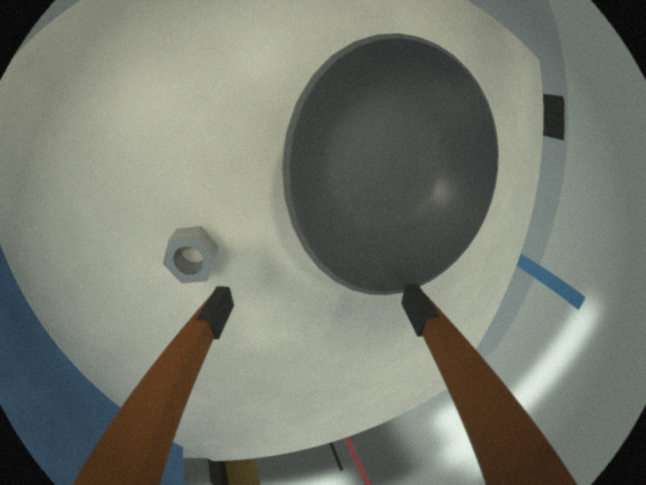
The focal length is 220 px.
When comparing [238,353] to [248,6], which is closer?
[248,6]

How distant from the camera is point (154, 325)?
0.148 m

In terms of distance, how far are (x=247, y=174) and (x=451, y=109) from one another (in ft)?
0.485

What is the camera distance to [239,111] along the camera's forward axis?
11.0 centimetres

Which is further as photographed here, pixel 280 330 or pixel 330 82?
pixel 280 330

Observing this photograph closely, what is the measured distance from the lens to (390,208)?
6.51 inches

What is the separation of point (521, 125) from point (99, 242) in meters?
0.457

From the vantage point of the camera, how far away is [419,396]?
440 millimetres

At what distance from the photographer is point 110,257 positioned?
11.4cm

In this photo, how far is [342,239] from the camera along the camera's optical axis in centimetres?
14.3

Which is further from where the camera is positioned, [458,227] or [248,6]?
[458,227]

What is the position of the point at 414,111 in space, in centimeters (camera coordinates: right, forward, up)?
(6.5, 13.3, 9.3)

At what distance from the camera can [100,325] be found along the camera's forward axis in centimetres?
12.9

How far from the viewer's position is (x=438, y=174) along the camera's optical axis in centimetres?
15.9

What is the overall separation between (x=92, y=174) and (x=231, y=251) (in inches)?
4.73

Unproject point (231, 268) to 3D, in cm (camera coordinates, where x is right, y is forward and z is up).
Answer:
(-6.6, 15.1, -1.9)

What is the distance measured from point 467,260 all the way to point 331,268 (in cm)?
21.2
